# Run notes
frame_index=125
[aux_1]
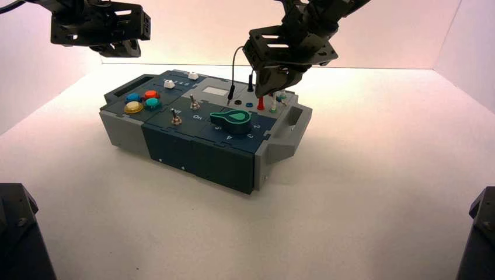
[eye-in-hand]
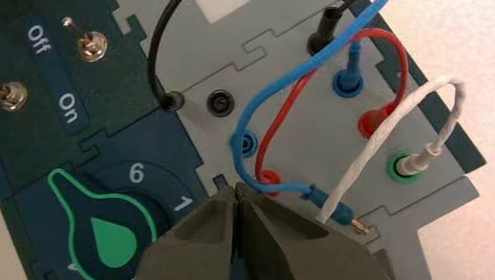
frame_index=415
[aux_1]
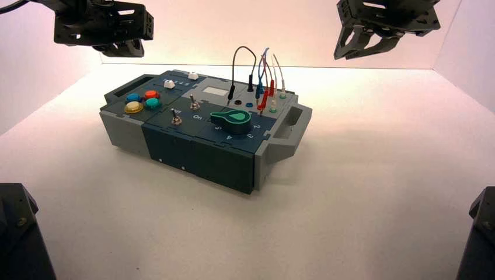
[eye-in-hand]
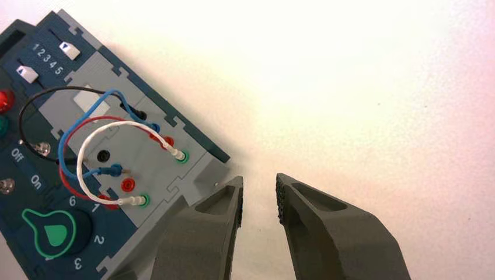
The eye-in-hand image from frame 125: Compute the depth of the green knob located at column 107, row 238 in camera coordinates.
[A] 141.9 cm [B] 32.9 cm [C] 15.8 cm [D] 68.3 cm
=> [C]
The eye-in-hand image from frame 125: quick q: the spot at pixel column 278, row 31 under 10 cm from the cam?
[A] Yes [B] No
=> [B]
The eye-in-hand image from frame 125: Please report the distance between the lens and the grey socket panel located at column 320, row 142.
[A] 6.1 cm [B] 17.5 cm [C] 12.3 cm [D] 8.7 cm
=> [B]
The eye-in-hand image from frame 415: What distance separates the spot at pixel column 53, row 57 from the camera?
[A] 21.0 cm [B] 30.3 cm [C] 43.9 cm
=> [B]
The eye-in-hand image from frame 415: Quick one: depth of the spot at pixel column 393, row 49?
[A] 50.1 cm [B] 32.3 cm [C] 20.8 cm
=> [B]
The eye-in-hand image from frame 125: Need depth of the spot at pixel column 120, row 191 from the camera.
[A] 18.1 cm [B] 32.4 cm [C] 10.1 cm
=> [A]
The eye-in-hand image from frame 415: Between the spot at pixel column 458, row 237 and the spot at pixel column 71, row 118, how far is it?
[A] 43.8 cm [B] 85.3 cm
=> [A]
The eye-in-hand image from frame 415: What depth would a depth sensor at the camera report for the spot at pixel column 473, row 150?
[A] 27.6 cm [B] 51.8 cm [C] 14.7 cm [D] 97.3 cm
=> [A]
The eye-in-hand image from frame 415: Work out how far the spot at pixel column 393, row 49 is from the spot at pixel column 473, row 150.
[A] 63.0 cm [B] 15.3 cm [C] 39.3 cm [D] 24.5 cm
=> [B]
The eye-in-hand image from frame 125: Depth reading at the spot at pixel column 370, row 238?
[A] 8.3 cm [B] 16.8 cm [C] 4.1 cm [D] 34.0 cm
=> [B]
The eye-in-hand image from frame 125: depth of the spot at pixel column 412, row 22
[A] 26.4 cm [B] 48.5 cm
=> [A]
